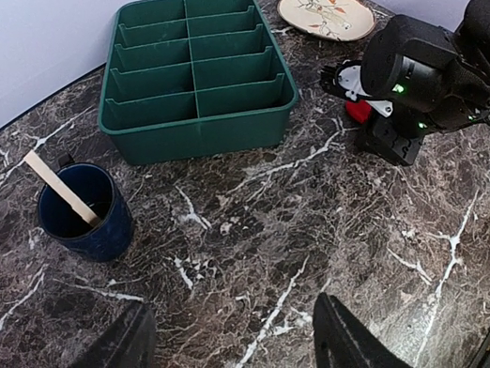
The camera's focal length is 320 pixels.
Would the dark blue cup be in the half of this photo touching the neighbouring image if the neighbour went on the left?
yes
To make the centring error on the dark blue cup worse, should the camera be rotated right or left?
right
